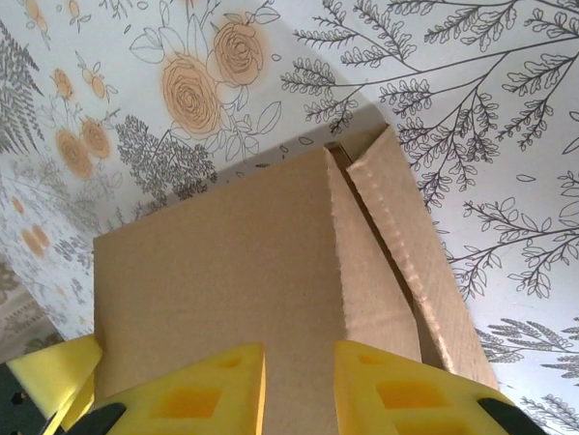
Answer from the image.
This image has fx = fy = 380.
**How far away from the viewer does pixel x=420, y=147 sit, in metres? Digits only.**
0.142

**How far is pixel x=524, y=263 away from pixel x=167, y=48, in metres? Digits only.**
0.186

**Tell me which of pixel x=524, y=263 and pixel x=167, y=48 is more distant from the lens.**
pixel x=167, y=48

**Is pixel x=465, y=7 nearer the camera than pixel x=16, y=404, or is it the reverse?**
pixel x=465, y=7

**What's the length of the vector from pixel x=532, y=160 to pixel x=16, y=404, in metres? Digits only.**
0.249

